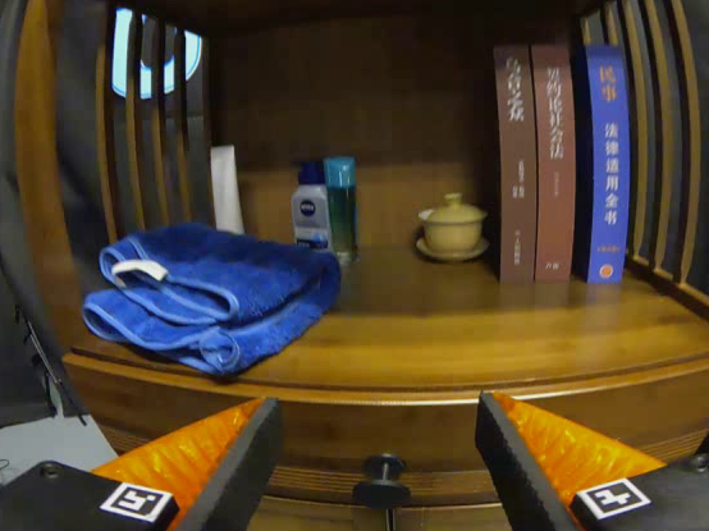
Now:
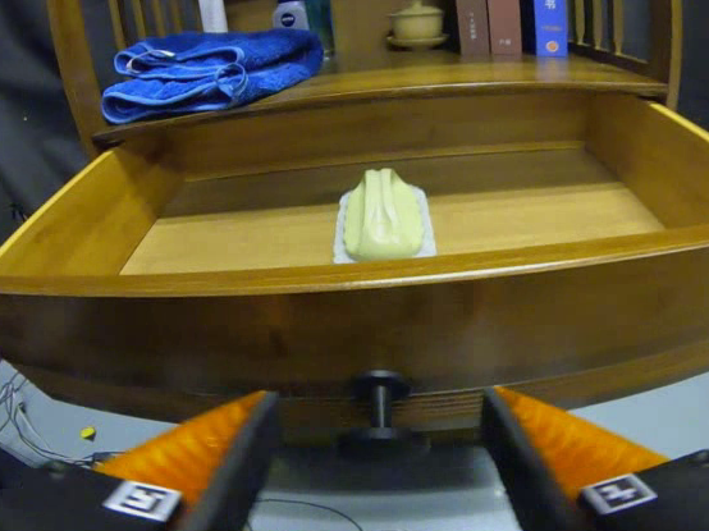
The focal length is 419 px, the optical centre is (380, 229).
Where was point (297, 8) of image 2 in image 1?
[318, 195]
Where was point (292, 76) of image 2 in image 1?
[297, 324]
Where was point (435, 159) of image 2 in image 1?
hidden
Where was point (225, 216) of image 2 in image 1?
hidden
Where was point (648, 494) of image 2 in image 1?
on the gripper
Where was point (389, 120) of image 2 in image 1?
hidden
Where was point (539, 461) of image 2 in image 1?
on the gripper
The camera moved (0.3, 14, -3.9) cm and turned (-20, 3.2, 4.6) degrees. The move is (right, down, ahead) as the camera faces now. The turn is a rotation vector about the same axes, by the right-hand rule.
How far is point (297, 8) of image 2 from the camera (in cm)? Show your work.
Match in image 1: (318, 195)
Lens distortion: too large to triangulate
Depth by eye ≈ 49.3 cm
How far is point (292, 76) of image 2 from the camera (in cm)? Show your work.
Match in image 1: (297, 324)
Lens distortion: too large to triangulate
Depth by eye ≈ 35.8 cm
